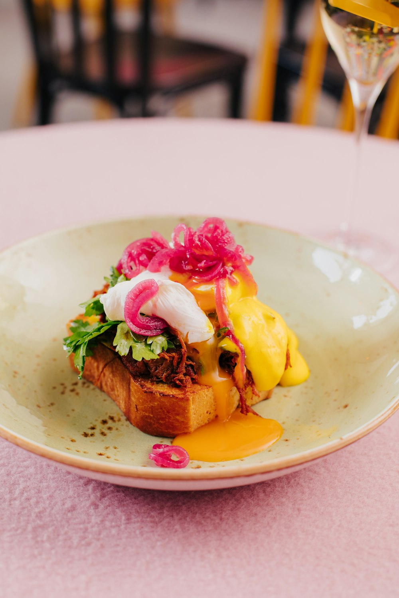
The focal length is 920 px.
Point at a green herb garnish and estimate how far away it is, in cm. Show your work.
Pixel: (84, 339)
Edge pixels: (74, 362), (97, 321)
Size in pixels = sqrt((97 - 74)^2 + (362 - 321)^2) = 47 px
Actual size ≈ 2.8 cm
Depth = focal length * actual size / size in pixels = 920 * 2.8 / 47 = 54.8 cm
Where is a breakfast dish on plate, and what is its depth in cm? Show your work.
Pixel: (188, 345)
Edge pixels: (132, 242), (245, 454)
Size in pixels = sqrt((245 - 132)^2 + (454 - 242)^2) = 240 px
Actual size ≈ 13.9 cm
Depth = focal length * actual size / size in pixels = 920 * 13.9 / 240 = 53.3 cm
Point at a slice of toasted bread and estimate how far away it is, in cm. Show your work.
Pixel: (156, 397)
Edge pixels: (72, 364), (267, 397)
Size in pixels = sqrt((267 - 72)^2 + (397 - 364)^2) = 198 px
Actual size ≈ 11.3 cm
Depth = focal length * actual size / size in pixels = 920 * 11.3 / 198 = 52.5 cm
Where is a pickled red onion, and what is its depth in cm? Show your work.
Pixel: (203, 253)
Edge pixels: (155, 255), (251, 256)
Size in pixels = sqrt((251 - 155)^2 + (256 - 255)^2) = 96 px
Actual size ≈ 5.7 cm
Depth = focal length * actual size / size in pixels = 920 * 5.7 / 96 = 54.6 cm
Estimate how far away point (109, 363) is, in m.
0.549
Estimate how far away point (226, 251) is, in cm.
54.8
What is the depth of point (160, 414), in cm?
52.1
